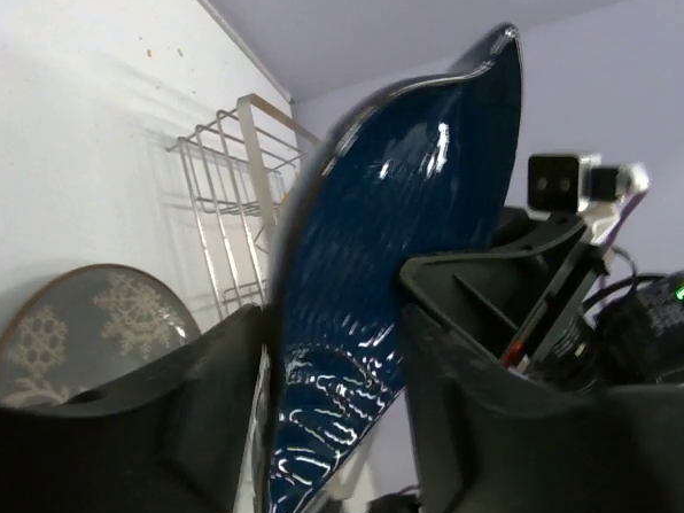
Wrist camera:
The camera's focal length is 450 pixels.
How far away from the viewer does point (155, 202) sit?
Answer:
42.5 cm
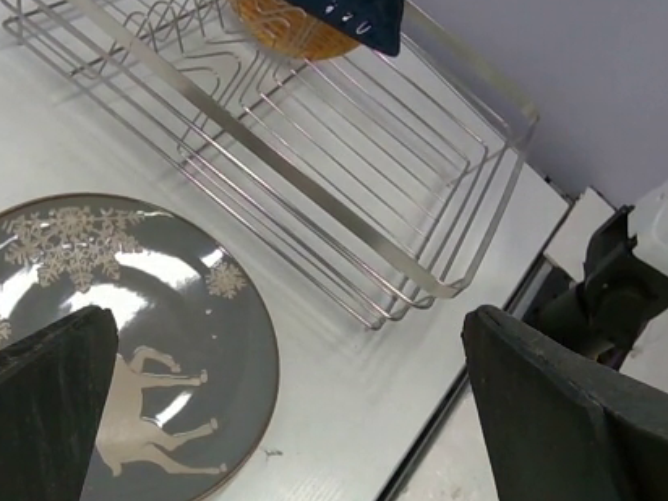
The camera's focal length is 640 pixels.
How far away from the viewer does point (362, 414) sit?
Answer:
46.4 cm
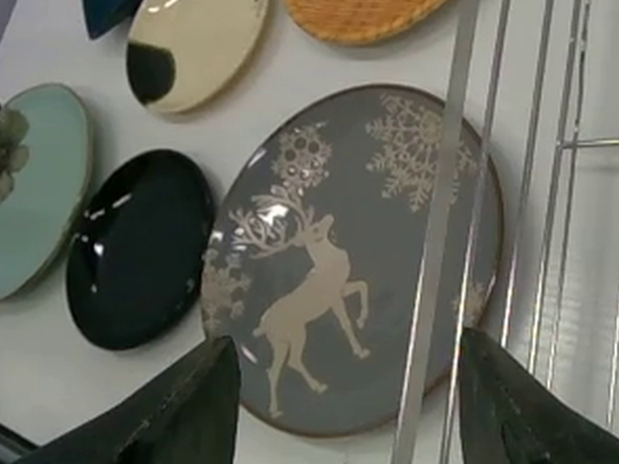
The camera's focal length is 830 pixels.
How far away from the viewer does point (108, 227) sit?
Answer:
64.7 cm
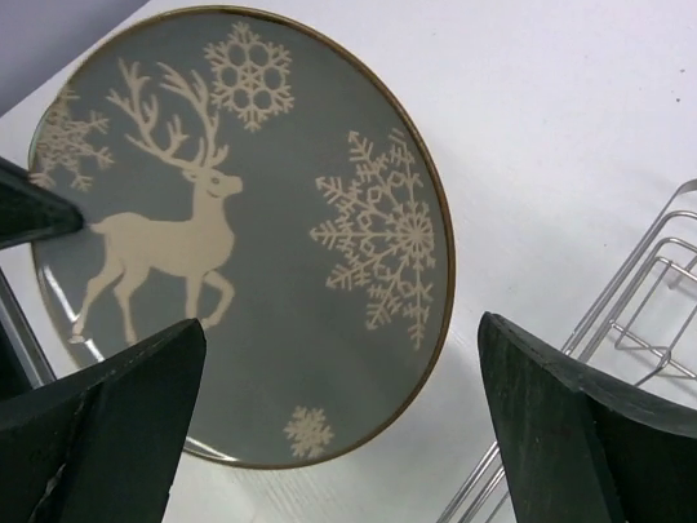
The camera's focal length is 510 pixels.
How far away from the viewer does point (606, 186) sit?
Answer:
41.4 cm
